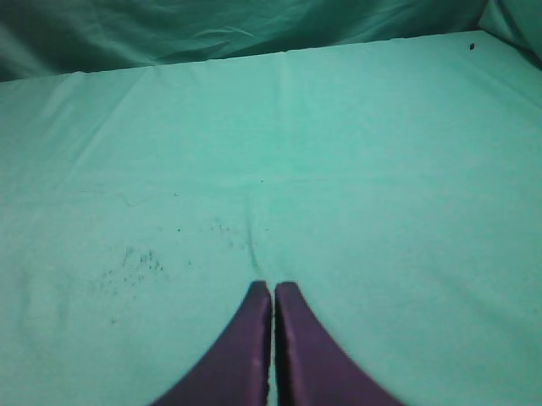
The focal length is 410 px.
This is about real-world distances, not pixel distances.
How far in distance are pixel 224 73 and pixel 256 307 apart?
0.58 meters

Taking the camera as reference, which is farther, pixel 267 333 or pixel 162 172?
pixel 162 172

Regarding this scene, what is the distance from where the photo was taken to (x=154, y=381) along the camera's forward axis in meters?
0.25

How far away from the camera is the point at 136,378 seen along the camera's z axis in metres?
0.26

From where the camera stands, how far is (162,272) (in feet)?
1.06

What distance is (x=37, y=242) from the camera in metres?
0.38

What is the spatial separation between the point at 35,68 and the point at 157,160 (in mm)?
488

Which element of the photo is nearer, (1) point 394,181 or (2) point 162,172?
(1) point 394,181

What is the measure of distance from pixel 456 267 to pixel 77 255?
29.9 centimetres

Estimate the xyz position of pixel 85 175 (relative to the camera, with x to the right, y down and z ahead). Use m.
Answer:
(-0.205, -0.014, 0.456)

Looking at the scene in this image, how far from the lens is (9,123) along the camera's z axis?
0.60 m

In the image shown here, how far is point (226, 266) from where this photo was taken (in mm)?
320

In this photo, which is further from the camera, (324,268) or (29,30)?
(29,30)

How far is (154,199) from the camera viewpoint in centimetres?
40.3

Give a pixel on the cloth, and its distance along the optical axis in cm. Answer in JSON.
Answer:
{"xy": [136, 263], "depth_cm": 33.6}

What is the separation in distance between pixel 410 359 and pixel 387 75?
1.324 feet

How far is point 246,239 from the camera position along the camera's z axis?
340 millimetres

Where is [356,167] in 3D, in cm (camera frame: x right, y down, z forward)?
(8.1, -2.0, 40.0)
